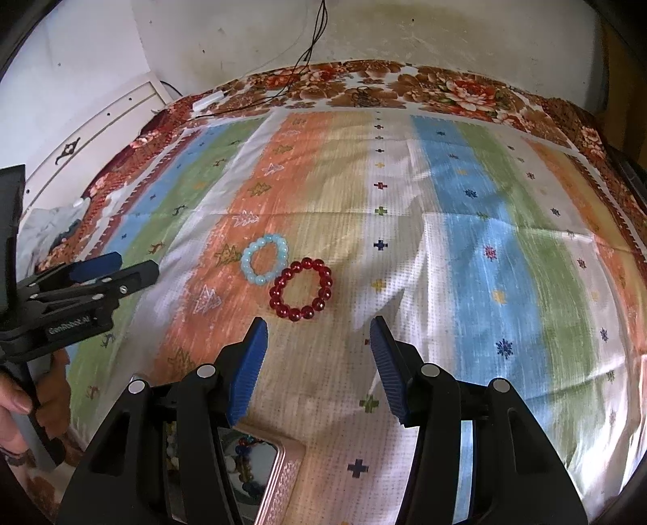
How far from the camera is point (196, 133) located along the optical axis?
624 millimetres

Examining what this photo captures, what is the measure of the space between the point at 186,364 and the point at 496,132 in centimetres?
78.9

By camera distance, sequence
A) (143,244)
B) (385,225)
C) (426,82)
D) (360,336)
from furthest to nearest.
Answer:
1. (426,82)
2. (143,244)
3. (385,225)
4. (360,336)

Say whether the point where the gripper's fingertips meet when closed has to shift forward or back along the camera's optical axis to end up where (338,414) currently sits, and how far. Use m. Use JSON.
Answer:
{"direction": "forward", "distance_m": 0.047}

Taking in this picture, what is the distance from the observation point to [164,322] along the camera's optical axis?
24.8 centimetres

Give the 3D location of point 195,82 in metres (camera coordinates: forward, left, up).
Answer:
(0.834, 0.605, 0.868)

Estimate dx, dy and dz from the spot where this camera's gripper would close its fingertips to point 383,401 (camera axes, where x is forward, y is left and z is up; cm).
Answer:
(4.7, -4.8, -7.5)

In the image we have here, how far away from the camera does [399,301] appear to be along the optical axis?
23.5 centimetres

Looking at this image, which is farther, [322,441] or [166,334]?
[166,334]

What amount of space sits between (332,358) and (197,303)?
0.168 metres

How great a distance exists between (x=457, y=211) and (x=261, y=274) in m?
0.265

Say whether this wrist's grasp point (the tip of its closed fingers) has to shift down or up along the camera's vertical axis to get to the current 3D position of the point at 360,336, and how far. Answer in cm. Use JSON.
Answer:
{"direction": "down", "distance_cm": 3.0}

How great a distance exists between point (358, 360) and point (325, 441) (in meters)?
0.078

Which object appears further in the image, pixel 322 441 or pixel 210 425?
pixel 322 441

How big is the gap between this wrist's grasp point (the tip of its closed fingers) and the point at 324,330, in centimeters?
10.3

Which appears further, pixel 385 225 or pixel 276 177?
pixel 276 177

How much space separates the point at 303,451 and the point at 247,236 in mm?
262

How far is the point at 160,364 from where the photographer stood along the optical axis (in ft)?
0.708

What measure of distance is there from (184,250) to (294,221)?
0.164 meters

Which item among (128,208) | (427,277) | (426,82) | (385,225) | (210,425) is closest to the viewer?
(210,425)

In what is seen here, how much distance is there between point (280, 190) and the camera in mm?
371

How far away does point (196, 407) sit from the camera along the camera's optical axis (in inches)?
2.18

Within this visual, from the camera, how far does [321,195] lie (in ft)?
1.138

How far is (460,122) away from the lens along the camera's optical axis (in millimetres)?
491

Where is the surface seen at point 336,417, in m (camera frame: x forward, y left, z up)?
(0.175, -0.011, -0.124)

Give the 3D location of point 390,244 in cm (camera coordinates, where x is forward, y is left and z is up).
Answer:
(27.8, -7.8, 2.3)

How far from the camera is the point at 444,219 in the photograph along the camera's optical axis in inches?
11.35
